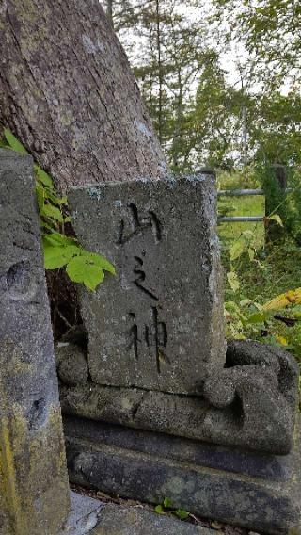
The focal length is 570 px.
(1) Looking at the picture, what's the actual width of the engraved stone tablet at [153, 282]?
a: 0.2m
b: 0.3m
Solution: b: 0.3m
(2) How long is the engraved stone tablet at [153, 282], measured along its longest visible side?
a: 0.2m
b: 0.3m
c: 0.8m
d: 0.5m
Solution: d: 0.5m
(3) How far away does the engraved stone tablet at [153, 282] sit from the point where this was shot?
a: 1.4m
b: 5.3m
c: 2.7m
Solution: a: 1.4m
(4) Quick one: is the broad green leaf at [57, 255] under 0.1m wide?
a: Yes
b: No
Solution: a: Yes
